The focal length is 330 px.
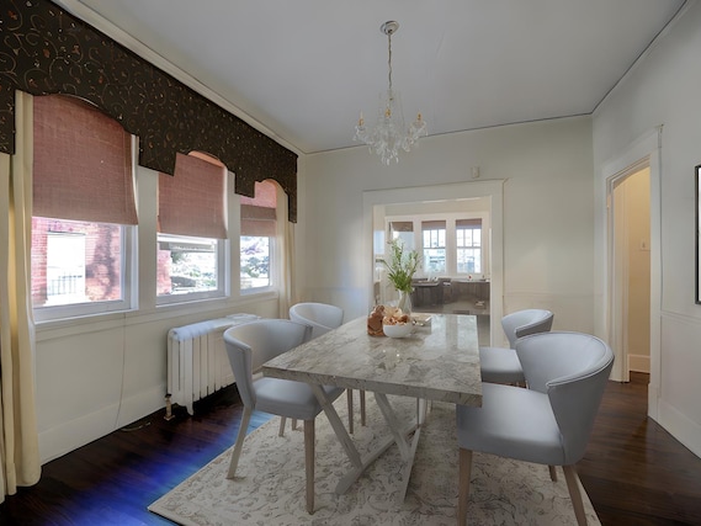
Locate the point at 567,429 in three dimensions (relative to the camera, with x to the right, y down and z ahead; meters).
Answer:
(0.83, 0.64, 1.32)

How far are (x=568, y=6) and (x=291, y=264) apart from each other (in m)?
3.46

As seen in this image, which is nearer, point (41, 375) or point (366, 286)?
point (41, 375)

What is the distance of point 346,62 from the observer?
8.65 feet

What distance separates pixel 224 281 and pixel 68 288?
1391 millimetres

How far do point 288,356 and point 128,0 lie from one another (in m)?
2.33

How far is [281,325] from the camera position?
7.24 feet

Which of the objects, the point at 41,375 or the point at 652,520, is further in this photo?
the point at 41,375

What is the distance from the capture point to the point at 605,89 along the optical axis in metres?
3.16

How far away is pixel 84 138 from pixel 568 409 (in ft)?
10.1

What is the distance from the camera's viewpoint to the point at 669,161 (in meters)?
2.43

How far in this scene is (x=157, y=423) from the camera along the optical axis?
244cm

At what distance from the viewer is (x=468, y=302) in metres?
6.94

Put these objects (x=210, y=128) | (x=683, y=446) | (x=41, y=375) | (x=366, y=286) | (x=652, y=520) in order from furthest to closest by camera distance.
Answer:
(x=366, y=286), (x=210, y=128), (x=683, y=446), (x=41, y=375), (x=652, y=520)

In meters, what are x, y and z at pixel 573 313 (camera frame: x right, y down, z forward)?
(2.43, 0.55, 3.75)

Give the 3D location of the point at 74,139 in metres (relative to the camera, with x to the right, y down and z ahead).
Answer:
(-1.80, -0.80, 2.08)

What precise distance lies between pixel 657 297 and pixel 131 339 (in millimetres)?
3951

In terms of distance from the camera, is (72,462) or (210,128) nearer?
(72,462)

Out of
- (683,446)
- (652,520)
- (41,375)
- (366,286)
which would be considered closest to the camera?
(652,520)

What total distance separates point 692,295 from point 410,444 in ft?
6.70

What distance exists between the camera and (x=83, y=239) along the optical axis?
220 cm

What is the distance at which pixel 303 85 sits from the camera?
2.98m

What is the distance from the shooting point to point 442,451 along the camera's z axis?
2132 mm
